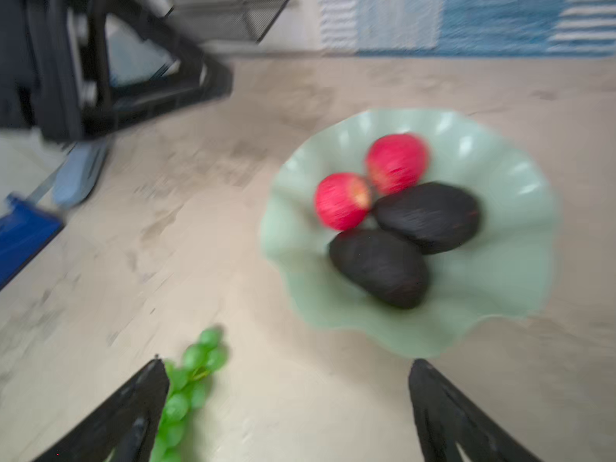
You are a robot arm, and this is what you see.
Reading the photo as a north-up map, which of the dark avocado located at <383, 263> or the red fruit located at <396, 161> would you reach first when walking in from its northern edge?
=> the red fruit
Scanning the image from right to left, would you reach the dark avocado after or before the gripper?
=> before
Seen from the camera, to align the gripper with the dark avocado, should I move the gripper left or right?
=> right
